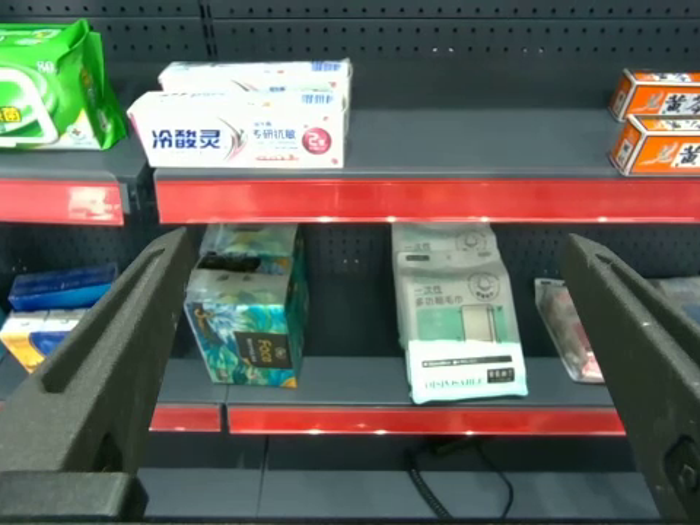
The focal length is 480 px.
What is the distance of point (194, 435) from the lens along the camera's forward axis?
1.025 metres

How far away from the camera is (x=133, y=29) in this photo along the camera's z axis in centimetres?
63.5

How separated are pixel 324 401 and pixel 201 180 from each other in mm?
398

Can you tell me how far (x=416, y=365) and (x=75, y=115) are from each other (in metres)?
0.525

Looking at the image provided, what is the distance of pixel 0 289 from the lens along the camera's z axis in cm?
84.4

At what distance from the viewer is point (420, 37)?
0.640 meters

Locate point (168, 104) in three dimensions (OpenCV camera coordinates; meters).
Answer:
(-0.164, -0.142, 0.430)

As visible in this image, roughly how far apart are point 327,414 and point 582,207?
452mm

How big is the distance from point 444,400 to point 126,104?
1.888ft

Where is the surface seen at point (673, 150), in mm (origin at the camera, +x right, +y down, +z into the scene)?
(288, -99, 431)

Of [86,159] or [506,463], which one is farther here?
[506,463]

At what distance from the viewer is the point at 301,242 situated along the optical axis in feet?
2.491

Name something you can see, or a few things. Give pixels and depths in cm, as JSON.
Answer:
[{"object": "teal box", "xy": [247, 304], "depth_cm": 60.8}, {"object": "white-green pack", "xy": [457, 309], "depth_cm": 72.8}]

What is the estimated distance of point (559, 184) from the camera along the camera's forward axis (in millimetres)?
445

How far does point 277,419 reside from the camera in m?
0.709

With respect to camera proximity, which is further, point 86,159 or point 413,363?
point 413,363

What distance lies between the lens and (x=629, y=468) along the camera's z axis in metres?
1.022

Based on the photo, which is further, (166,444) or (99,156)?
(166,444)
